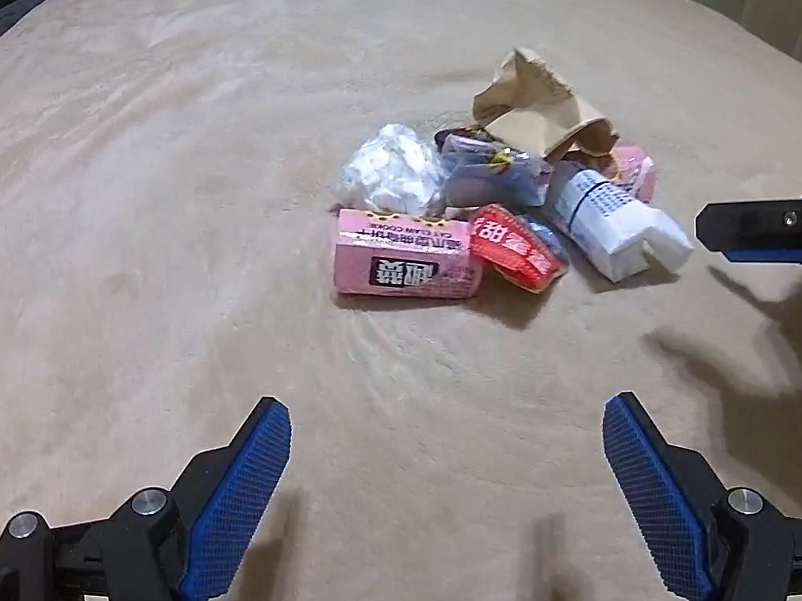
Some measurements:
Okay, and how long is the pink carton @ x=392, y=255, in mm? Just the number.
58

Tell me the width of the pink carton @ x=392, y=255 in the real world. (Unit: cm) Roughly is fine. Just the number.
4

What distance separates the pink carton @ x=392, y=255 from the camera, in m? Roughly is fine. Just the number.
0.20

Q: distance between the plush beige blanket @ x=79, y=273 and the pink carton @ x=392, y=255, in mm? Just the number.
162

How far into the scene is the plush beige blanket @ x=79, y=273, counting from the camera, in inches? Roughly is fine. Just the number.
8

